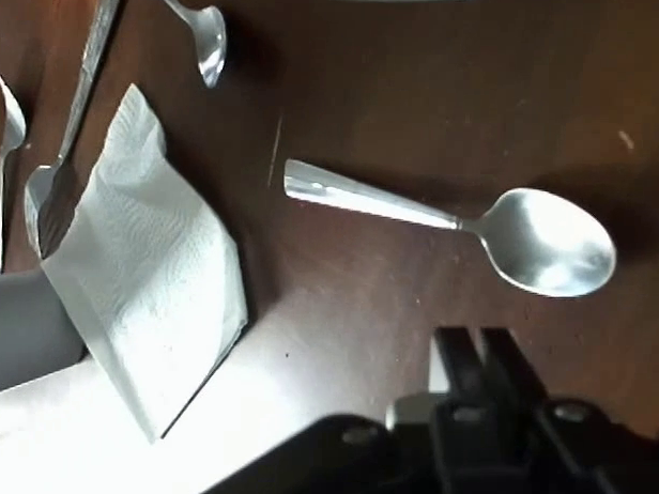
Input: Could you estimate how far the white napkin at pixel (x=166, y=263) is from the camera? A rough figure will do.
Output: Approximately 43 cm
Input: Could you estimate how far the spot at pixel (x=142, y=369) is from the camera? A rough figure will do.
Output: Approximately 48 cm
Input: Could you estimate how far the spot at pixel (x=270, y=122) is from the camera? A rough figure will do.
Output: Approximately 36 cm
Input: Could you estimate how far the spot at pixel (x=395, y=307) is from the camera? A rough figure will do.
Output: Approximately 32 cm
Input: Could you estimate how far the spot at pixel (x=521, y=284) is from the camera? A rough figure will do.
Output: Approximately 27 cm
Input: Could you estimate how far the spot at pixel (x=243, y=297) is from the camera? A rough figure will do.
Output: Approximately 39 cm
